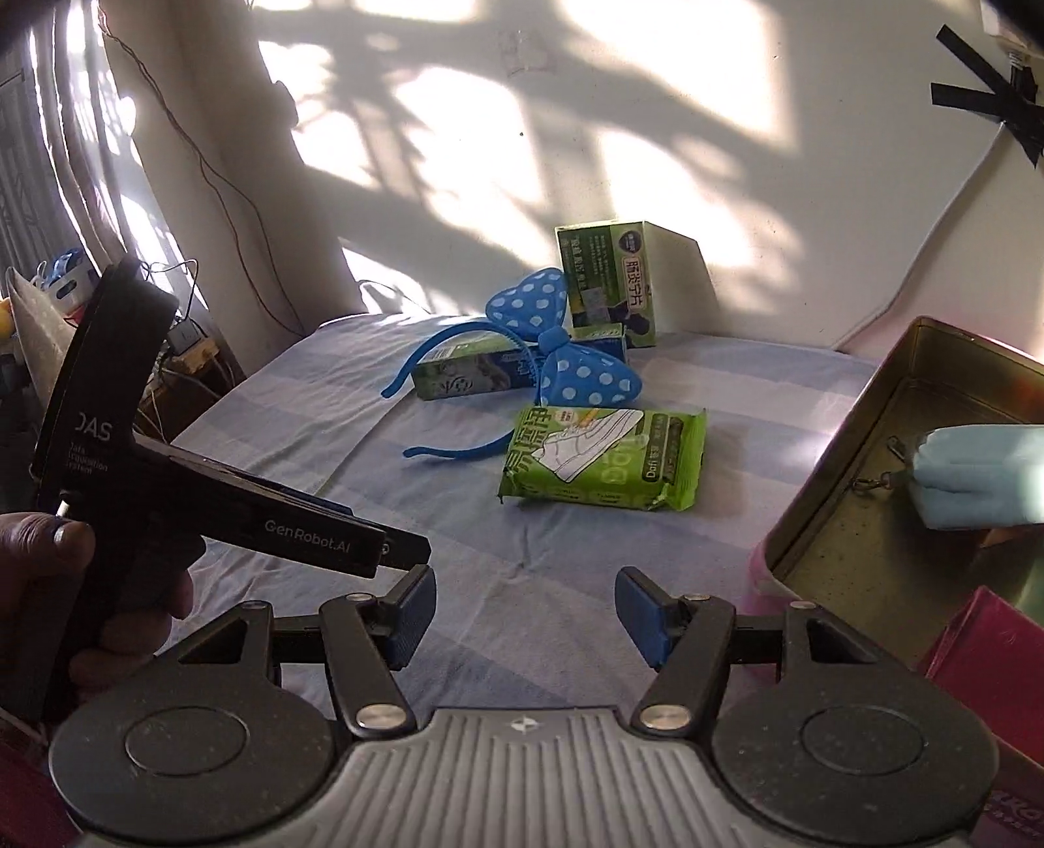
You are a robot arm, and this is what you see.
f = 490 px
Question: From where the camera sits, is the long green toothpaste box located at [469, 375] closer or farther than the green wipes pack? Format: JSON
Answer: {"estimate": "farther"}

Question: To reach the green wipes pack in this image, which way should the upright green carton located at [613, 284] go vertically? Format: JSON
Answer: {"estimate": "down"}

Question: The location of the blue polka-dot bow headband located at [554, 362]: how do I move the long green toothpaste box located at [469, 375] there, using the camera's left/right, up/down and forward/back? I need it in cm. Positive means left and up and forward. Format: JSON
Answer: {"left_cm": -7.5, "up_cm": 0.1, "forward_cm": -5.2}

